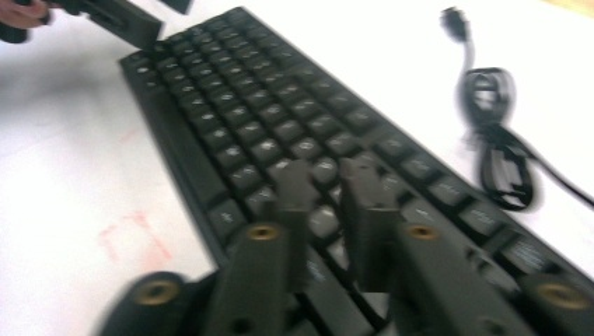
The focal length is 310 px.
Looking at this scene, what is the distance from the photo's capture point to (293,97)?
0.669ft

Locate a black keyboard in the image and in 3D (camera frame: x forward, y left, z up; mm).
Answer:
(280,126), at (189, 10, 25)

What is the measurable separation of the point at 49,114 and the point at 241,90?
0.563 feet

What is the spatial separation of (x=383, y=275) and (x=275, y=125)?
0.13 meters

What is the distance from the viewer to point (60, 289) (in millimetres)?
161

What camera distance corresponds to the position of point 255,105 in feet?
0.67

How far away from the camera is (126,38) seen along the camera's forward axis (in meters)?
0.19

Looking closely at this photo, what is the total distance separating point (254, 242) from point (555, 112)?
0.778ft

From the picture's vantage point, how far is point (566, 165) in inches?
7.08

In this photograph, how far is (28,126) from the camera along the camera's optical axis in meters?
0.24

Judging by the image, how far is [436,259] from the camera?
61mm

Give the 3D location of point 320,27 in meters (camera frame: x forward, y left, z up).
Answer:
(0.294, -0.023, 0.136)

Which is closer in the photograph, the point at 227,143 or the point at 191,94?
the point at 227,143

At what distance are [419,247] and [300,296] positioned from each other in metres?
0.08

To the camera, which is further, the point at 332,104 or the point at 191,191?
the point at 332,104

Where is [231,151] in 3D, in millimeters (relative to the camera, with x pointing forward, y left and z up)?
(182, 39, 9)

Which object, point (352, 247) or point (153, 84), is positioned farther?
point (153, 84)

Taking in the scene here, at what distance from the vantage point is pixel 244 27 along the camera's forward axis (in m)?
0.27
